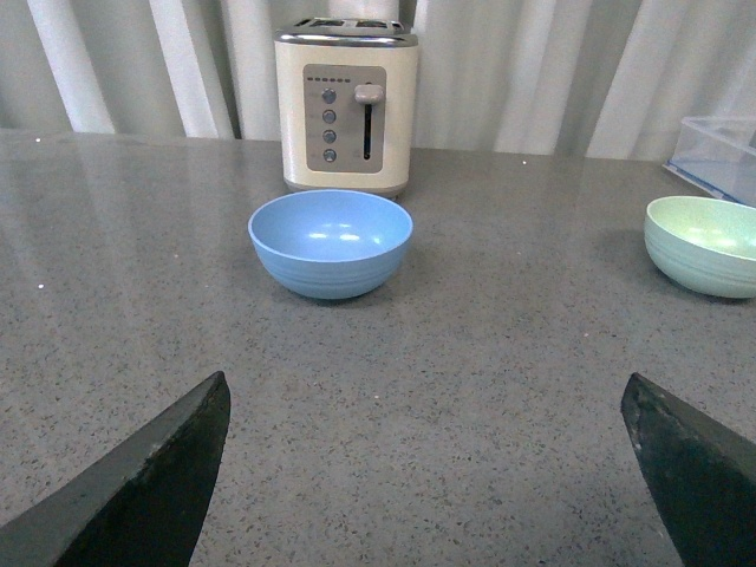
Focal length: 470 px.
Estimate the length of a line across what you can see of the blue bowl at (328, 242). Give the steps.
Physical size ≈ 11.6 cm
Edge pixels: (253, 243), (408, 243)
Size in pixels = 408 - 253 = 155 px
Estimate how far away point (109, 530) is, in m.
0.06
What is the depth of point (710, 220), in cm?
46.5
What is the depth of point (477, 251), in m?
0.47
